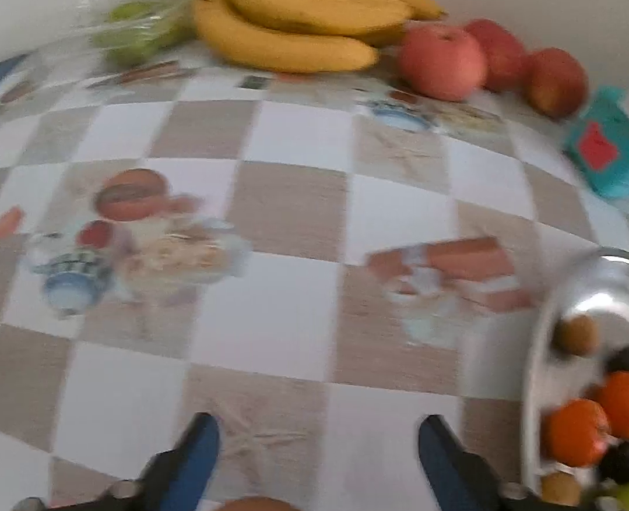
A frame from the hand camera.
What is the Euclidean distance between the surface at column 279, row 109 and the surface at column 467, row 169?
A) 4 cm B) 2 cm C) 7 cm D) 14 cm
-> D) 14 cm
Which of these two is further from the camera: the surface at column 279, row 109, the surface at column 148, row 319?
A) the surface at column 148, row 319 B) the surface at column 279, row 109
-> B) the surface at column 279, row 109
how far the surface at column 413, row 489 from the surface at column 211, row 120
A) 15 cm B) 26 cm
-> B) 26 cm
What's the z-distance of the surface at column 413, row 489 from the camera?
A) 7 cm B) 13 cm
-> B) 13 cm
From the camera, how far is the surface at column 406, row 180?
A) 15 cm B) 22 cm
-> B) 22 cm
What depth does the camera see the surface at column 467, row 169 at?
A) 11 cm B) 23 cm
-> B) 23 cm
